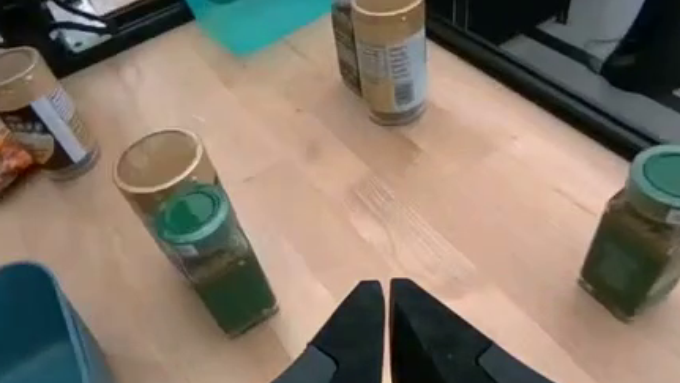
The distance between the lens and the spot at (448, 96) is 49 cm.
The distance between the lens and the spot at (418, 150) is 45 cm.
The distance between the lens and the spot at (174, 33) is 65 cm.
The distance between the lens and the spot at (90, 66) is 63 cm.
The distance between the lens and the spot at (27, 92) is 41 cm.
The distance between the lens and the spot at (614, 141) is 41 cm.
